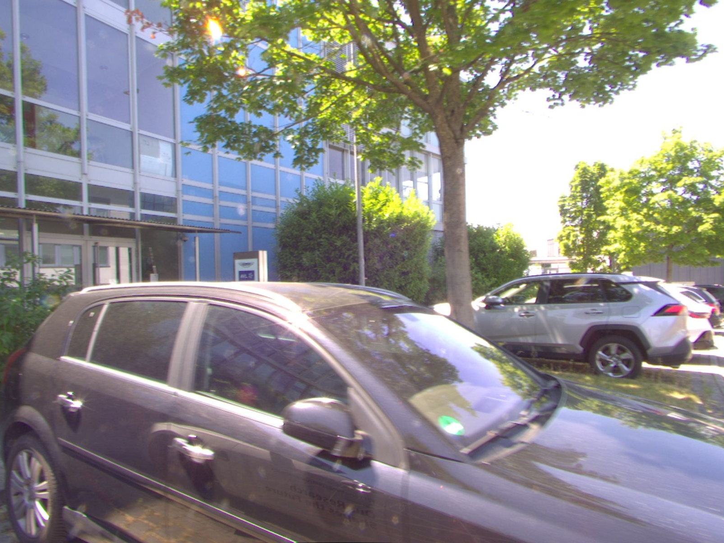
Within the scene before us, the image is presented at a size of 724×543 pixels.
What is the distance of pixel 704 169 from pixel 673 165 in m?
1.21

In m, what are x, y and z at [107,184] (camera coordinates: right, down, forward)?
(-5.74, -1.87, 9.75)

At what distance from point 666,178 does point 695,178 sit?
2280 millimetres

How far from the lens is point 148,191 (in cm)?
1060

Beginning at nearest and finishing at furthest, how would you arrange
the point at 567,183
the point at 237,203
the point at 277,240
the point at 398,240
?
1. the point at 398,240
2. the point at 237,203
3. the point at 277,240
4. the point at 567,183

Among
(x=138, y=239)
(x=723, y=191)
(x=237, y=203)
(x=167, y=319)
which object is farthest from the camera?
(x=723, y=191)

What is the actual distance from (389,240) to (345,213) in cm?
132

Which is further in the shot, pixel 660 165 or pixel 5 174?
pixel 660 165

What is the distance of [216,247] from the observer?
12.4m

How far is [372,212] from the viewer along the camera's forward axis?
36.5 ft

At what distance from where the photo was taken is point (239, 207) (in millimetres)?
13089

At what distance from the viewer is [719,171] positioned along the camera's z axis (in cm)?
2163

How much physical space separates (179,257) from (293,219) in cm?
313

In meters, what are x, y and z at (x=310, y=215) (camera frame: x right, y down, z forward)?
(-1.40, -1.45, 11.90)

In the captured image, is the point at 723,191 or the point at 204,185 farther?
the point at 723,191

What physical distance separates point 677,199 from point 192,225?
20.9 meters

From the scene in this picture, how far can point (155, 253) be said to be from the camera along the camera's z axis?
39.0 ft

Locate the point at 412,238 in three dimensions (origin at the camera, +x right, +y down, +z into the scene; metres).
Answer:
(1.36, -0.86, 12.30)

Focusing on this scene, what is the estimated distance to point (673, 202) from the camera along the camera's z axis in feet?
66.9

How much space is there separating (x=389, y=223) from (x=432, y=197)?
36.5 ft

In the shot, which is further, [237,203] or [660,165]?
[660,165]

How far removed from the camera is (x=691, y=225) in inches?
816

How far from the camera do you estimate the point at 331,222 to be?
11.1m
